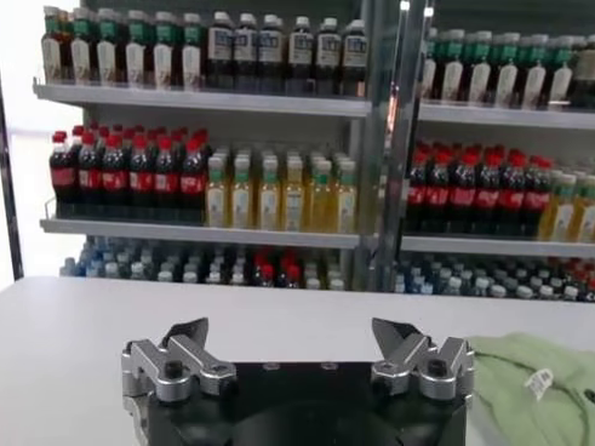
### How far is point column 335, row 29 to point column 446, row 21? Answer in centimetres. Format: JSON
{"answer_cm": 48.2}

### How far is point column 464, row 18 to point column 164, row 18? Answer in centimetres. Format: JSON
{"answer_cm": 93.8}

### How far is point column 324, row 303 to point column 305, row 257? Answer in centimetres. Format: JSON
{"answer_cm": 79.7}

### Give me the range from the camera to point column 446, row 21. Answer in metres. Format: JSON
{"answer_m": 1.326}

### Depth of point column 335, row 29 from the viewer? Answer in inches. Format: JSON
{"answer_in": 41.9}

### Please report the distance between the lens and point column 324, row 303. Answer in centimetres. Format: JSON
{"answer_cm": 56.5}

